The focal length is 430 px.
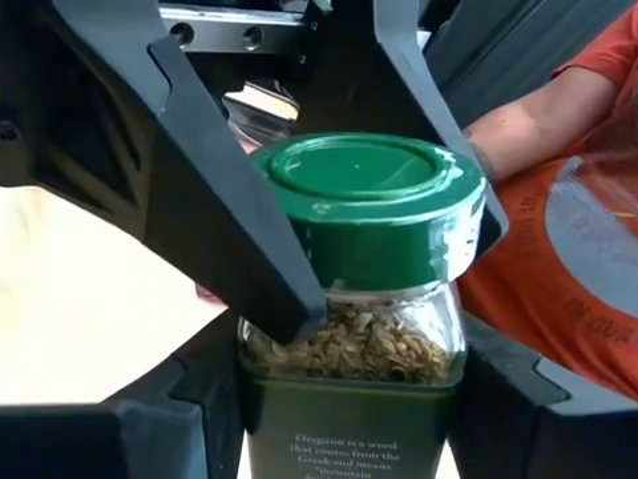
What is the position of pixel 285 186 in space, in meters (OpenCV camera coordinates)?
(-0.006, -0.009, 0.073)

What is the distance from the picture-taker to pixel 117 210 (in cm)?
8.3

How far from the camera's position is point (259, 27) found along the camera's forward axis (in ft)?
0.368

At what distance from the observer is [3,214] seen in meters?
0.332

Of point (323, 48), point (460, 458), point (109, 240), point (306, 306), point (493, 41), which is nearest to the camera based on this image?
point (306, 306)

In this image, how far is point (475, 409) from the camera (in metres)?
0.077

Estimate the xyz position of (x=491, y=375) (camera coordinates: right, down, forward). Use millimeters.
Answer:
(28, 22, 71)

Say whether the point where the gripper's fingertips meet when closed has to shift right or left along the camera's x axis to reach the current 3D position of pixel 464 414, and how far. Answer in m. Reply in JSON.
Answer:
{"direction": "right", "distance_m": 0.021}

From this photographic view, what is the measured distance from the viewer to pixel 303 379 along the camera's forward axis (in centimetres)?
7.4

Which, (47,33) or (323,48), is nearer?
(47,33)

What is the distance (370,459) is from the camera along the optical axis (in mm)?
80

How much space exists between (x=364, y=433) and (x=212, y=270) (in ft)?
0.132

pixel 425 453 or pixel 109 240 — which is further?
pixel 109 240

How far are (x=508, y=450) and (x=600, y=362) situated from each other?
59.8cm

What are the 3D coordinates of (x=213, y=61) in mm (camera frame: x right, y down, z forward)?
(-28, -47, 113)

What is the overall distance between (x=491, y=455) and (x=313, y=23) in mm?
112

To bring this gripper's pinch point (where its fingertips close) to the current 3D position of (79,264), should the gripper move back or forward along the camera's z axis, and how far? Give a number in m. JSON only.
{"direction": "forward", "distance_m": 0.237}

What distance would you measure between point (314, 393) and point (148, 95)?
5.6 cm

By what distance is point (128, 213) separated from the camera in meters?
0.081

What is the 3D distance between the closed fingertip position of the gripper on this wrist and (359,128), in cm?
5.0

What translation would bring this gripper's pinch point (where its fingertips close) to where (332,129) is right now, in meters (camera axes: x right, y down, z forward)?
(-0.002, -0.051, 0.015)

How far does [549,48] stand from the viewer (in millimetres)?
1418

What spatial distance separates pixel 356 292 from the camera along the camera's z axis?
0.068 m

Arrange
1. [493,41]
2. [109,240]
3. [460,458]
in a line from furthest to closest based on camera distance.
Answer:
1. [493,41]
2. [109,240]
3. [460,458]

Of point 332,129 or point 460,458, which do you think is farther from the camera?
point 332,129

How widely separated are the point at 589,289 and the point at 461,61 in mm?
1038

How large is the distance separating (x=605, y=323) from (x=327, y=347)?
58.7 centimetres
